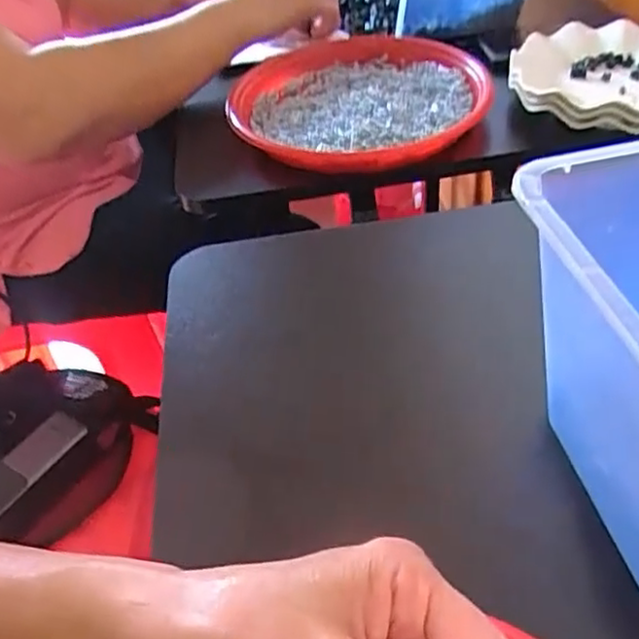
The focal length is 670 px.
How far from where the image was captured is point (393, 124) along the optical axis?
59.4 cm

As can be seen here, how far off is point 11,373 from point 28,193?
0.20 meters

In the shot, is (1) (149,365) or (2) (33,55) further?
(1) (149,365)

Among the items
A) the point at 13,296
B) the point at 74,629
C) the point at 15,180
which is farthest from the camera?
the point at 13,296

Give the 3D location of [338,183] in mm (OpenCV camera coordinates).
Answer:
(18, -120, 593)

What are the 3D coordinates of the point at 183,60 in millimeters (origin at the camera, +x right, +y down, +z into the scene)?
(-123, -235, 614)

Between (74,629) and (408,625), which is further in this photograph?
(74,629)

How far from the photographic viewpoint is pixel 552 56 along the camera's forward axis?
25.96 inches

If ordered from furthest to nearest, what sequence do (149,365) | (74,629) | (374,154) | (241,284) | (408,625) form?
(149,365), (374,154), (241,284), (74,629), (408,625)

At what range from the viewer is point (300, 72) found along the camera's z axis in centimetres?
72.9

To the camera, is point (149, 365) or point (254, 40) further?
point (149, 365)

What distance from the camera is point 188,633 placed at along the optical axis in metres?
0.21

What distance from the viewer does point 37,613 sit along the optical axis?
253 mm

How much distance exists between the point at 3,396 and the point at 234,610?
2.047 ft

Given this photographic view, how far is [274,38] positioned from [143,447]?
19.04 inches

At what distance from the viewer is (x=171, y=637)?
21.7 centimetres

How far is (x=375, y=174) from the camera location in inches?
22.30

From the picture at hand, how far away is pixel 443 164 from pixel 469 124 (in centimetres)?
4.1

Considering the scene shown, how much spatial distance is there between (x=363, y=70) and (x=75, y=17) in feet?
1.61

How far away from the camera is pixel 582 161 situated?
0.29 m

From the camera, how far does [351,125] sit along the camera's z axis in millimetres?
600

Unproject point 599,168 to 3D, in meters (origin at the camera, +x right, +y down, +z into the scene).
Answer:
(0.124, -0.067, 0.292)

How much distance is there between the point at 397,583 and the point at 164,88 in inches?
19.96
